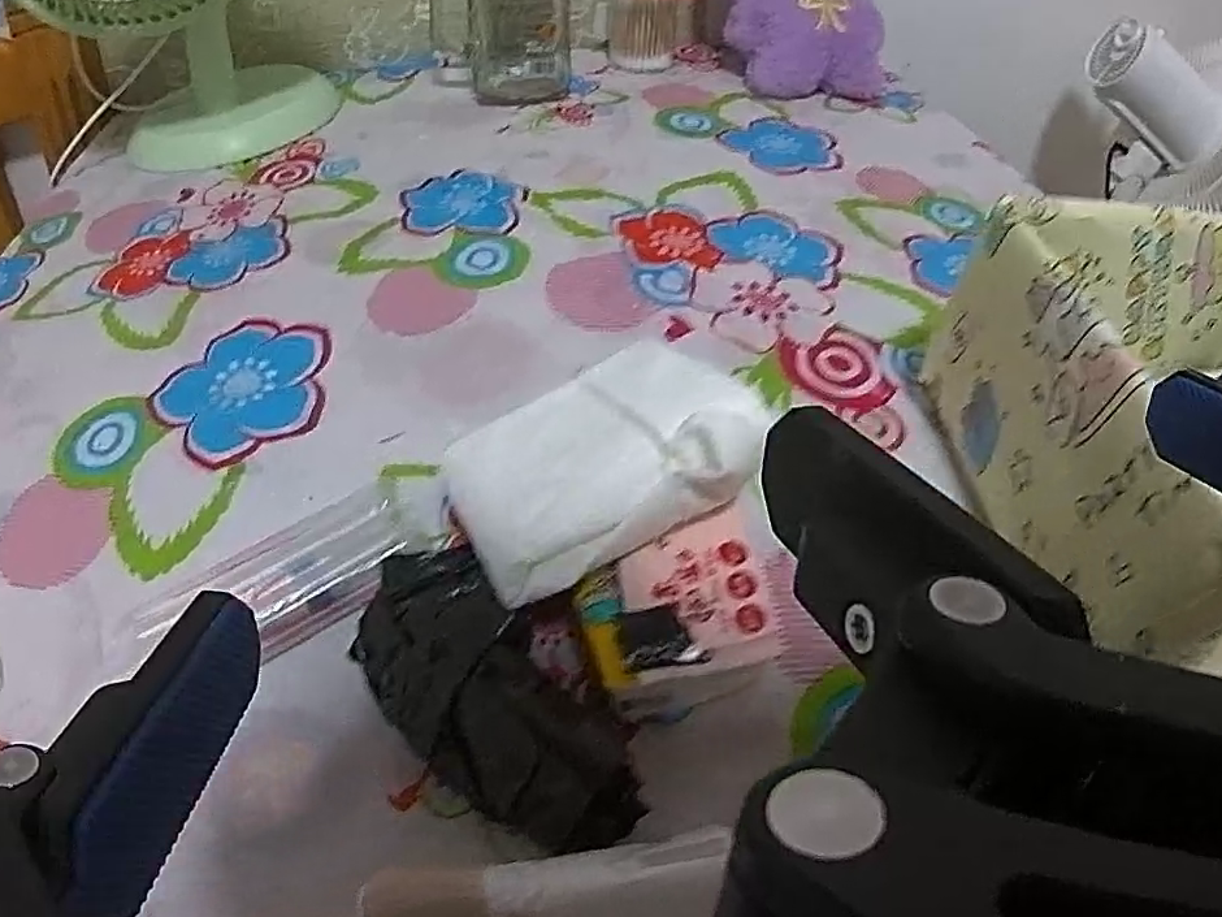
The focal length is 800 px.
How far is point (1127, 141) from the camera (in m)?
0.668
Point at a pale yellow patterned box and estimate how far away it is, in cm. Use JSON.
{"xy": [1084, 403], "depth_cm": 19.6}
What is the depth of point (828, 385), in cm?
32.4
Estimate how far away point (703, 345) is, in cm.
34.3
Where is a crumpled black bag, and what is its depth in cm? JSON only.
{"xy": [512, 703], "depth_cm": 18.0}
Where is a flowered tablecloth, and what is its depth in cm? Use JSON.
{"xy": [330, 273], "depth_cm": 39.4}
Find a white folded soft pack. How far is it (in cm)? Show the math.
Pixel: (603, 481)
Edge pixels: (469, 540), (746, 386)
Span in pixels = sqrt((746 - 469)**2 + (540 - 386)**2) = 317 px
Physical span ~ 8.8 cm
Distance = focal length * physical span / span in pixels = 800 * 8.8 / 317 = 22.2 cm
